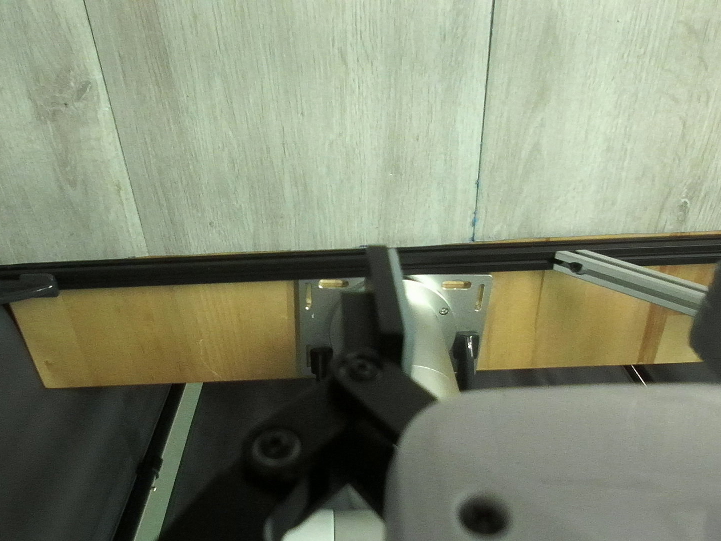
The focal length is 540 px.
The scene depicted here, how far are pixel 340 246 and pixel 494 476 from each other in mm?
443

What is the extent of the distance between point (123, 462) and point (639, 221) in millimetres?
659

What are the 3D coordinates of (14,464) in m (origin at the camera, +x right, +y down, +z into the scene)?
(-0.343, 0.192, 0.515)

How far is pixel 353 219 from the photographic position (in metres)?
0.496

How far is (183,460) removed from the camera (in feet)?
2.419

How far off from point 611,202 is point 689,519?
47.8cm

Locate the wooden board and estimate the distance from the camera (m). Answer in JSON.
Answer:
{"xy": [182, 330], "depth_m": 0.553}

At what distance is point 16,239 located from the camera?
19.33 inches

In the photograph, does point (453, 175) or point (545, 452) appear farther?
point (453, 175)

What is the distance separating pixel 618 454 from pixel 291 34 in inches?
16.08

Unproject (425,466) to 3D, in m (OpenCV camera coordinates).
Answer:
(0.009, 0.026, 0.073)

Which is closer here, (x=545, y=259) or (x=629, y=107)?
(x=629, y=107)

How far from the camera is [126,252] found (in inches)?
19.78

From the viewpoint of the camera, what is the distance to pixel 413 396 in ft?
0.324

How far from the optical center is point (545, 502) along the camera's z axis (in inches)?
2.68

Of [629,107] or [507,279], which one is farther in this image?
[507,279]

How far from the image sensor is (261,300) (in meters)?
0.538

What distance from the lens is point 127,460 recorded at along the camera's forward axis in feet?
2.278
